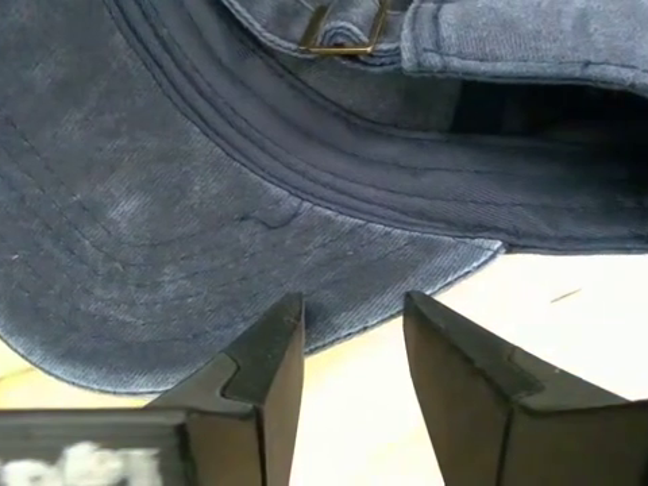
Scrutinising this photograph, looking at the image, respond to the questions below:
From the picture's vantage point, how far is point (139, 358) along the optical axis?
0.380 ft

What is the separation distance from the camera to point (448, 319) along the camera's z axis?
0.090 metres

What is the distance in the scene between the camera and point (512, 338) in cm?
14.8

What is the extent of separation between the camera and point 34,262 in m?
0.113

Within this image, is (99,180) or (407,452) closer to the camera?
(99,180)

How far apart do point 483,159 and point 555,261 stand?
0.154 feet

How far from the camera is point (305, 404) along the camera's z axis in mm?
138

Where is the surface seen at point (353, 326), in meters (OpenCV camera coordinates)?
(0.008, 0.022, 0.118)

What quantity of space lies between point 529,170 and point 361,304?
0.200 ft

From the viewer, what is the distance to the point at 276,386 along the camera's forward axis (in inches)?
2.53

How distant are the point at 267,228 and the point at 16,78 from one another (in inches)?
2.81

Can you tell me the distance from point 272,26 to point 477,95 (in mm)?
59

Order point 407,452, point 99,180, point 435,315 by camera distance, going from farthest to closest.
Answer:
point 407,452 → point 99,180 → point 435,315

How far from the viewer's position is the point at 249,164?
0.387 ft

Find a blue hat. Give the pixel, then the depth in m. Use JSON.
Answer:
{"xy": [203, 203], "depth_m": 0.119}

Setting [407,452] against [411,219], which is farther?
[407,452]

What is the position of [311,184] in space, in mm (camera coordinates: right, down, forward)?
(-4, -16, 120)

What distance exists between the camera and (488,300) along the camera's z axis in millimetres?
142
